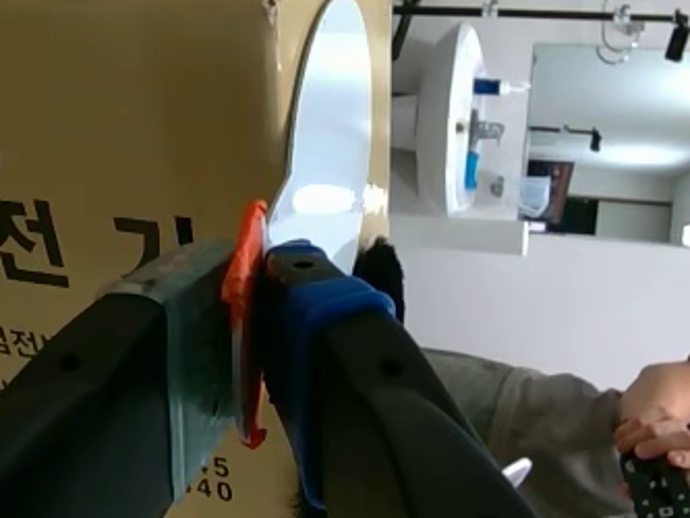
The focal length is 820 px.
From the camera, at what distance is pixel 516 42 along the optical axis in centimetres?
258.9

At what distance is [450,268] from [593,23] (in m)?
0.89

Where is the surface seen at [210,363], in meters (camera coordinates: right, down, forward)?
(-0.018, 0.014, 0.111)

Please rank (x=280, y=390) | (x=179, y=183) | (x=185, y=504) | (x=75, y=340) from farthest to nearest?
1. (x=185, y=504)
2. (x=179, y=183)
3. (x=280, y=390)
4. (x=75, y=340)

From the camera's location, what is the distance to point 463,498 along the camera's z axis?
0.07m

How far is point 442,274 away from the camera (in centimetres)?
263.6

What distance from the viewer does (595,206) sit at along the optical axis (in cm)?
265.8

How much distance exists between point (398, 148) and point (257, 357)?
2.37 m

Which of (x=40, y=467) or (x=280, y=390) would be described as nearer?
(x=40, y=467)

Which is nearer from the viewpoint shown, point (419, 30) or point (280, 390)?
point (280, 390)

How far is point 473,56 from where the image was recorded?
2.40 meters

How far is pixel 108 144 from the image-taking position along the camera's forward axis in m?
0.14

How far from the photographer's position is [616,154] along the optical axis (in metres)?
2.65

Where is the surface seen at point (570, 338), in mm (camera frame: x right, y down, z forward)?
(711, 251, 2570)

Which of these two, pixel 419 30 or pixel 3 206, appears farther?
pixel 419 30

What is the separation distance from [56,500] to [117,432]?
1.2cm

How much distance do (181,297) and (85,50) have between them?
0.05 meters

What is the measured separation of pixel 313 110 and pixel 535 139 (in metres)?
2.62

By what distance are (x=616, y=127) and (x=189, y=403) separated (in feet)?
8.77

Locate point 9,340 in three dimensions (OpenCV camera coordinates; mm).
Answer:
(-73, 18, 173)

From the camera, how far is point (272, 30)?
12.3 centimetres

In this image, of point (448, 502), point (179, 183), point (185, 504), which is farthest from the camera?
point (185, 504)

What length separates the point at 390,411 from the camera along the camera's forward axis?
8.2 cm
